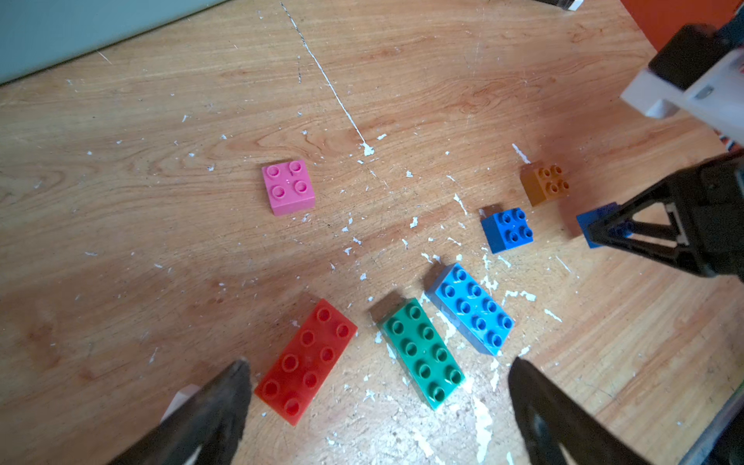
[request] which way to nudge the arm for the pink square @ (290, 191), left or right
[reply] From what I can see, left.
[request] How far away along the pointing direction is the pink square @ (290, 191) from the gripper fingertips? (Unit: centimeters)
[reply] Roughly 12.4cm ahead of the tips.
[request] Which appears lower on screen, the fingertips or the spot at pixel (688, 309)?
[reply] The fingertips are lower in the picture.
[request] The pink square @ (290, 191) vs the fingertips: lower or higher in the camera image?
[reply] The pink square @ (290, 191) is higher in the camera image.
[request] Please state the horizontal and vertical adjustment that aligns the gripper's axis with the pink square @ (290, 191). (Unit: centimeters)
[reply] It's 6.4cm to the left and 2.1cm up.
